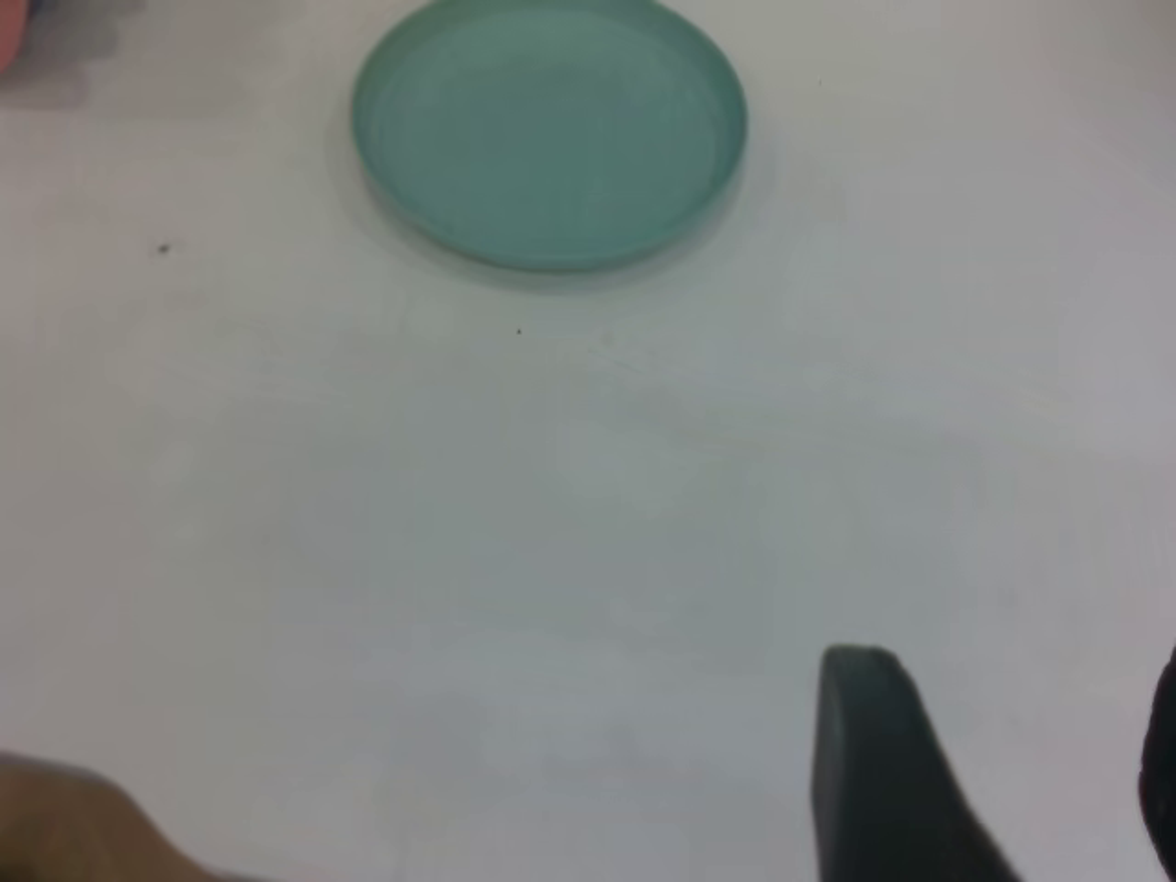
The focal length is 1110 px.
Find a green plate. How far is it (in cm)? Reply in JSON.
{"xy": [541, 133], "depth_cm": 58.5}
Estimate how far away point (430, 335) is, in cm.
52.3
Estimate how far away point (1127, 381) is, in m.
0.522
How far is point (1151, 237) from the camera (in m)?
0.567
